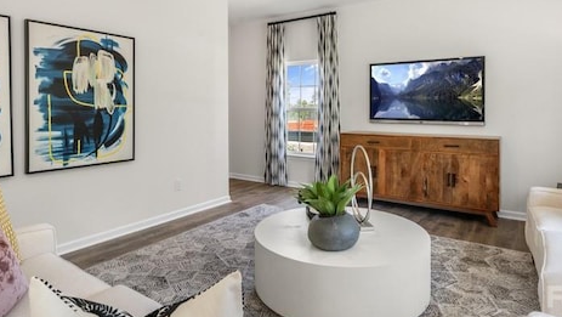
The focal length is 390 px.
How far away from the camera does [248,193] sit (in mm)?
5376

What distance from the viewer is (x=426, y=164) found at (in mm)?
4254

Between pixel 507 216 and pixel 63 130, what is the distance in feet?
14.7

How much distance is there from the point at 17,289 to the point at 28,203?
6.31 ft

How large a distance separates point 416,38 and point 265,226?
328cm

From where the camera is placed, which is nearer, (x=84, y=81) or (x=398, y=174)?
(x=84, y=81)

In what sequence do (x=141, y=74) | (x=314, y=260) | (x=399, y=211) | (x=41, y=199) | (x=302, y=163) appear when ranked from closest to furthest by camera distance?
(x=314, y=260) → (x=41, y=199) → (x=141, y=74) → (x=399, y=211) → (x=302, y=163)

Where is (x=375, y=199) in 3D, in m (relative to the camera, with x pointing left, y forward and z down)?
(-1.16, 4.79, 0.50)

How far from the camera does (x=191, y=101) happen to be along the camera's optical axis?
14.2 feet

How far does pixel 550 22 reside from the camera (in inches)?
152

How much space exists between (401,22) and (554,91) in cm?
182

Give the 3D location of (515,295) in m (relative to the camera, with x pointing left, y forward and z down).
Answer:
(-1.44, 2.44, 0.84)

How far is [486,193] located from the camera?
3.94 m

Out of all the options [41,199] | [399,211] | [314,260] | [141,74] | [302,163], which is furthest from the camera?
[302,163]

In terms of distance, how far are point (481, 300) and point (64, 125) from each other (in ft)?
10.8

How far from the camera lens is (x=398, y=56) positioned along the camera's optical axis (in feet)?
15.7

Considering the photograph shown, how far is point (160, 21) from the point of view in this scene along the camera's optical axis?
390cm

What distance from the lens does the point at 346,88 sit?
5235 millimetres

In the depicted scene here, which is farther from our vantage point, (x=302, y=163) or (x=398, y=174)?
(x=302, y=163)

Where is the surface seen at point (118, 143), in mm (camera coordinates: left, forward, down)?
(1507, 3621, -139)

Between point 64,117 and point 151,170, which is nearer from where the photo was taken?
point 64,117

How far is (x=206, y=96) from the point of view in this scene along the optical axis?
4.51 metres

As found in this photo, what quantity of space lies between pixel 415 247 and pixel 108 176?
2.74 m
